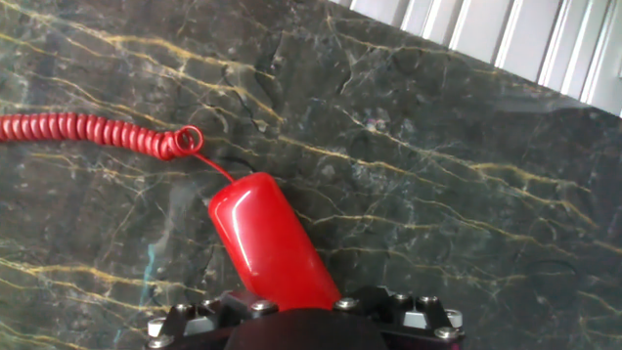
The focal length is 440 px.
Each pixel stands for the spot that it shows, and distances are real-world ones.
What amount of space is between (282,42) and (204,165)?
0.096 m

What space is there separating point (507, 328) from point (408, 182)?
135 mm

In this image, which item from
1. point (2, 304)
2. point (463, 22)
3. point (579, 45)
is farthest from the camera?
point (579, 45)

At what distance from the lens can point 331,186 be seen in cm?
30.1

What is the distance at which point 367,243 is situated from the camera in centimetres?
30.8

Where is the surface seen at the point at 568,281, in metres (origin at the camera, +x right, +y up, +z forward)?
(0.198, -0.081, 0.341)

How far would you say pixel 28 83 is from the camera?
10.35 inches

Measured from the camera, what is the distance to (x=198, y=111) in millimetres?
283

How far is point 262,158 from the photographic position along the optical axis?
0.292 m

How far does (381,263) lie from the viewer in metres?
0.310

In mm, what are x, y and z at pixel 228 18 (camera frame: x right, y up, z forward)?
(-53, 101, 285)

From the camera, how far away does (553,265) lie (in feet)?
1.107

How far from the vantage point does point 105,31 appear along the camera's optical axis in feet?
0.888

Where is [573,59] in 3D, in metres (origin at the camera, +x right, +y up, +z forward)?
(0.202, 0.089, 0.340)

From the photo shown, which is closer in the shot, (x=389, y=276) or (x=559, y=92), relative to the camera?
(x=389, y=276)

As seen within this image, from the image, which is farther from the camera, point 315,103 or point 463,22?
point 463,22

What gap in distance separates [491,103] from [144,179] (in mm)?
247

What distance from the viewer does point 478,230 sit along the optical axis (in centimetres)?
32.4

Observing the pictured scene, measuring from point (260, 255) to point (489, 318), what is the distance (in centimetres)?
18.5

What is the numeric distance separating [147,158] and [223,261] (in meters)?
0.081

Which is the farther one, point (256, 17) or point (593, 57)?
point (593, 57)

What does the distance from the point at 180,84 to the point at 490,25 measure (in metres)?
0.225

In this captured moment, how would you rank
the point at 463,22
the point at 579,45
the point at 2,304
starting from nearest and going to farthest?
the point at 2,304 < the point at 463,22 < the point at 579,45
